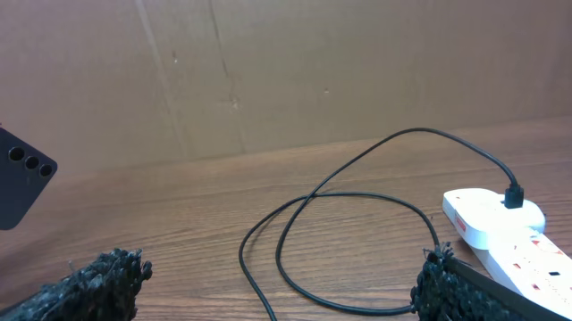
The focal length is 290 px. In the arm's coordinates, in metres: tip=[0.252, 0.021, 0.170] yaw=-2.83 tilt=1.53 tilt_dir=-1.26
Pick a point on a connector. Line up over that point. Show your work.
Connector: at (515, 191)
Where the gripper would land: below the image
Offset right in the image ≈ 0.200 m
Offset up in the image ≈ 0.157 m
Image right, in the arm's axes = (cos(yaw), sin(yaw)) = (cos(-2.83), sin(-2.83)) = (-0.952, -0.307)
Image up, in the arm's axes = (-sin(yaw), cos(yaw)) = (0.307, -0.952)
Move = offset right × image right + offset up × image up = 0.200 × (-0.952, -0.307) + 0.157 × (0.307, -0.952) = (-0.142, -0.211) m
New position = tip + move = (0.252, 0.021) + (-0.142, -0.211) = (0.110, -0.190) m
Distance to move = √((-0.142)² + (-0.211)²) = 0.254 m
Lined up before the move (within 0.02 m)? 0.254 ≥ 0.02, so no
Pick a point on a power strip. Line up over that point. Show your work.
Power strip: at (527, 264)
Where the gripper would land: below the image
Offset right in the image ≈ 0.194 m
Offset up in the image ≈ 0.118 m
Image right, in the arm's axes = (cos(yaw), sin(yaw)) = (cos(-2.83), sin(-2.83)) = (-0.952, -0.307)
Image up, in the arm's axes = (-sin(yaw), cos(yaw)) = (0.307, -0.952)
Move = offset right × image right + offset up × image up = 0.194 × (-0.952, -0.307) + 0.118 × (0.307, -0.952) = (-0.148, -0.172) m
New position = tip + move = (0.252, 0.021) + (-0.148, -0.172) = (0.104, -0.151) m
Distance to move = √((-0.148)² + (-0.172)²) = 0.227 m
Lined up before the move (within 0.02 m)? 0.227 ≥ 0.02, so no
